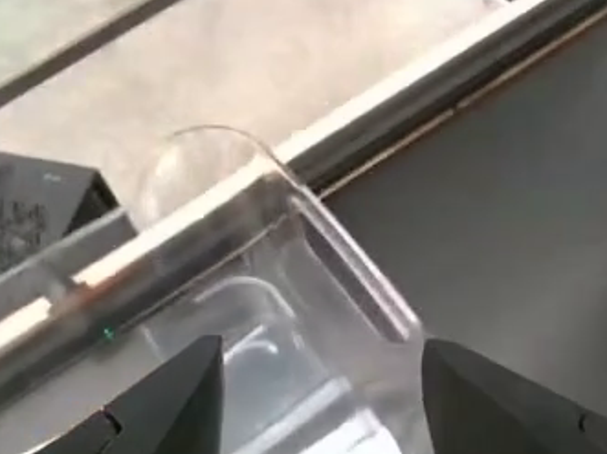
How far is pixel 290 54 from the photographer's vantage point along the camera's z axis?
61.09 inches

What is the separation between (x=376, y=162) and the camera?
35.6 centimetres

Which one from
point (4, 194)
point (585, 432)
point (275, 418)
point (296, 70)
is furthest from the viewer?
point (296, 70)

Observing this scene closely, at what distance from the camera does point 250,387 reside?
0.290 meters

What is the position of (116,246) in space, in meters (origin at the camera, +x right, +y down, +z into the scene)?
(-0.098, 0.010, 0.304)

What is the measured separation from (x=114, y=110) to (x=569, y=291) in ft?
4.578

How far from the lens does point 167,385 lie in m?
0.081

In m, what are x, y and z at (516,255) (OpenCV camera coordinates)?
(0.112, 0.015, 0.320)

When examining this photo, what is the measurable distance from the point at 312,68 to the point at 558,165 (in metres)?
1.235

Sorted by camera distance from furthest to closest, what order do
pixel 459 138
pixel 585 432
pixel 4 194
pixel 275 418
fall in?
pixel 4 194 → pixel 459 138 → pixel 275 418 → pixel 585 432

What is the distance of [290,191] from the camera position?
22.8 cm

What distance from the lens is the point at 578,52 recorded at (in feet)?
1.277

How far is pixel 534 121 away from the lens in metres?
0.364

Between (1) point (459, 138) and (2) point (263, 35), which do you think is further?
(2) point (263, 35)

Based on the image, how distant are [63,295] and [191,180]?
99 millimetres

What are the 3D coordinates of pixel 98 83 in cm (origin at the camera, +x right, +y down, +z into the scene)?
(-54.8, -38.2, 156.9)

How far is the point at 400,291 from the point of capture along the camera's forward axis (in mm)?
314

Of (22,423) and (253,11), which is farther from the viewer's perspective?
(253,11)

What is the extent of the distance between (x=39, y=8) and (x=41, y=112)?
43.4 cm

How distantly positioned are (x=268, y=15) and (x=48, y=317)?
1.481 meters

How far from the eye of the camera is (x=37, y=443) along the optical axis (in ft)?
0.914

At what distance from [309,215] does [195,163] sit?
0.060 meters

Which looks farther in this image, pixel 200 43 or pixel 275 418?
pixel 200 43
